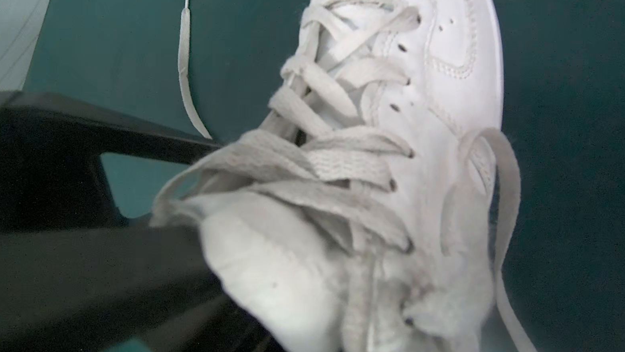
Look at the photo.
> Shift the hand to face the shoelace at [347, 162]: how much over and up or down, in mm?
3 to the right / 56 up
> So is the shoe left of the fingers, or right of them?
right
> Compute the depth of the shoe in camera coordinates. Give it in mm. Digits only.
90
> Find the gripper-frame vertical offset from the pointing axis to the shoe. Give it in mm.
69 up
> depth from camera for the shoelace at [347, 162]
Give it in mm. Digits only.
70
